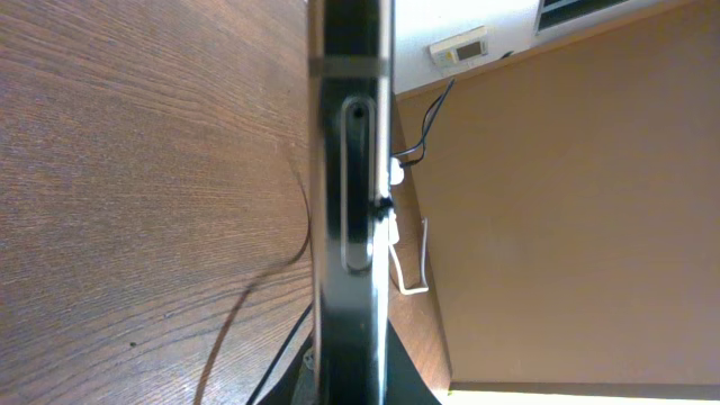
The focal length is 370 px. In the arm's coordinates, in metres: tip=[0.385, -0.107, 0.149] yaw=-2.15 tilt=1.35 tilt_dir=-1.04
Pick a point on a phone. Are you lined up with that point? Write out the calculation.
Phone: at (353, 330)
Spot straight below the gripper: (9, 377)
Offset right in the image ≈ -0.034 m, ignoring height (the point only appears right of the landing spot because of the viewpoint)
Offset up in the image ≈ -0.010 m, ignoring height (the point only appears above the landing spot because of the viewpoint)
Image right, in the arm's axes = (cos(yaw), sin(yaw)) = (cos(-2.15), sin(-2.15)) = (-0.547, -0.837)
Image up, in the arm's axes = (-sin(yaw), cos(yaw)) = (0.837, -0.547)
Move = offset right × image right + offset up × image up = -0.034 × (-0.547, -0.837) + (-0.010) × (0.837, -0.547) = (0.010, 0.034) m
Goal = tip + move = (0.385, -0.107) + (0.010, 0.034) = (0.395, -0.073) m
Length of the move = √(0.010² + 0.034²) = 0.035 m
Lined up (within 0.02 m)? 0.035 ≥ 0.02, so no
